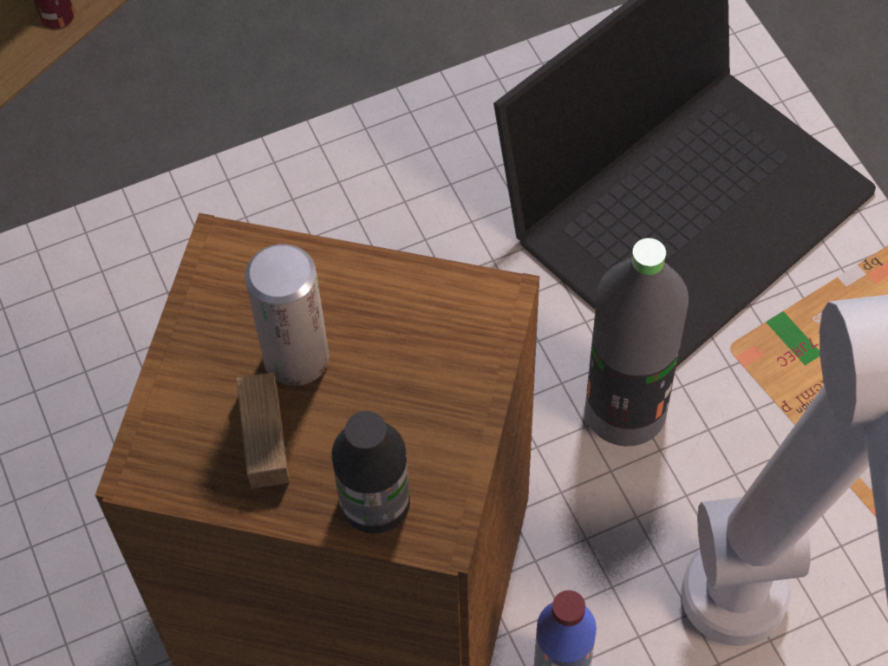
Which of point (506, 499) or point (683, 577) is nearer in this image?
point (506, 499)

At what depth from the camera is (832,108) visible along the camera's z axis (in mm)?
3176

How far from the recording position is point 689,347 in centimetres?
188.7

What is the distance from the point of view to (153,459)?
135.7 cm

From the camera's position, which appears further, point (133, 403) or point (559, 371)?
point (559, 371)

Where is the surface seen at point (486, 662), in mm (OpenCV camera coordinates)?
(40, 315, 1656)

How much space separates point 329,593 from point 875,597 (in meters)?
0.638

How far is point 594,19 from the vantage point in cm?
214.1

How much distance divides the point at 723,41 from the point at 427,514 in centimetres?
91.7

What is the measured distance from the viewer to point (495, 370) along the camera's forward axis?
54.77 inches

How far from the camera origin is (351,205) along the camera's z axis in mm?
2006

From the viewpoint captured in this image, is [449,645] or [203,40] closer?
[449,645]

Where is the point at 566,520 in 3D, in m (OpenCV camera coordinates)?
(0.128, 0.195, 1.798)

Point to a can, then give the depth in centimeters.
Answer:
(288, 314), 128.8 centimeters

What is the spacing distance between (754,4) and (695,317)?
61.42 inches

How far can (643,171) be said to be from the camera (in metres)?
2.006

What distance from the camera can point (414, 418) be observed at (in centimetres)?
137.1

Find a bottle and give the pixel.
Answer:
(565, 632)

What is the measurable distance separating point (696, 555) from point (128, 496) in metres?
0.645
